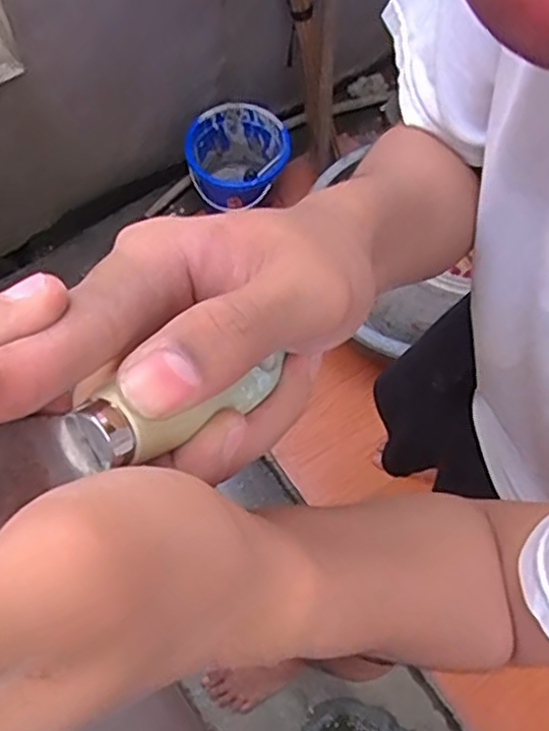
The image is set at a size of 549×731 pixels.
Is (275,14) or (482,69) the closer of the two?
(482,69)

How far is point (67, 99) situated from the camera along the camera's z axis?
1329 millimetres

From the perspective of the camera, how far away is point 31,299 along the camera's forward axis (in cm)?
14.1

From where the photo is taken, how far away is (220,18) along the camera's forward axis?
55.76 inches

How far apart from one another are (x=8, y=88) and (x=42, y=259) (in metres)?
0.553

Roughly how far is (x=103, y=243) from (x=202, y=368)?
5.680 feet

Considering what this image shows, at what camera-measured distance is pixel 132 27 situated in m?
1.309

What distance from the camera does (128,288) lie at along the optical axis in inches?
6.52

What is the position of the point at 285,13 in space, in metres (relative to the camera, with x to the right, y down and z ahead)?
(0.022, -0.776, 1.536)

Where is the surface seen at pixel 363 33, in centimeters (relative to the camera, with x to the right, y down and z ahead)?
(20.7, -77.8, 163.6)

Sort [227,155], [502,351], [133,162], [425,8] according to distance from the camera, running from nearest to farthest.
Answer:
1. [425,8]
2. [502,351]
3. [133,162]
4. [227,155]

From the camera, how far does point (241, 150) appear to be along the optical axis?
1736 mm

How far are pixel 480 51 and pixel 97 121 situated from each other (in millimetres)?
1191

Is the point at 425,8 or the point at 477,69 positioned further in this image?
the point at 425,8

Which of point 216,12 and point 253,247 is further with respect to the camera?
point 216,12

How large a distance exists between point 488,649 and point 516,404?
0.672 ft

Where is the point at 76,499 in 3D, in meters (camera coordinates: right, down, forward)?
(-0.034, 0.023, 0.116)

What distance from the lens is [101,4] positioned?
1230 mm

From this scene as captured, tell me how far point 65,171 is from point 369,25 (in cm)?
78.7

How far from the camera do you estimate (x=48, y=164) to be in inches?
54.54

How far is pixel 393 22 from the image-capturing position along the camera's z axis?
17.53 inches

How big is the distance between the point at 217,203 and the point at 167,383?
1.480 meters

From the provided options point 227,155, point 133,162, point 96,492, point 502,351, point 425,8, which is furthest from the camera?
point 227,155
